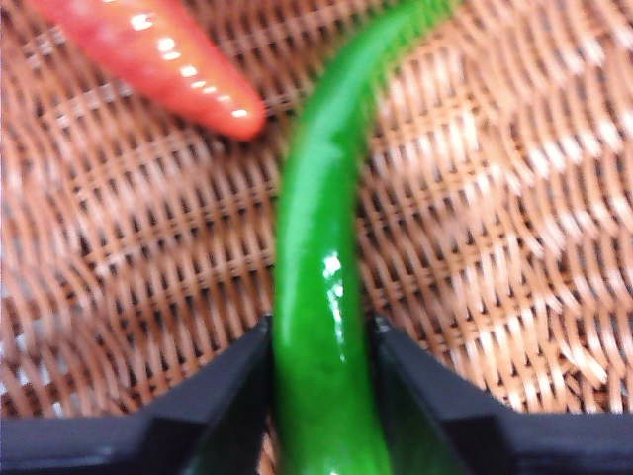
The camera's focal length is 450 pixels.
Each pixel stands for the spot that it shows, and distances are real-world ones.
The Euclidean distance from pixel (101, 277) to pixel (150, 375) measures 0.063 m.
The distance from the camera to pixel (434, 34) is 0.147 m.
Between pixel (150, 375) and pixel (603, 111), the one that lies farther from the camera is pixel (603, 111).
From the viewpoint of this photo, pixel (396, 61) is 0.145 m away.
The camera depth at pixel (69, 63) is 0.143 m.
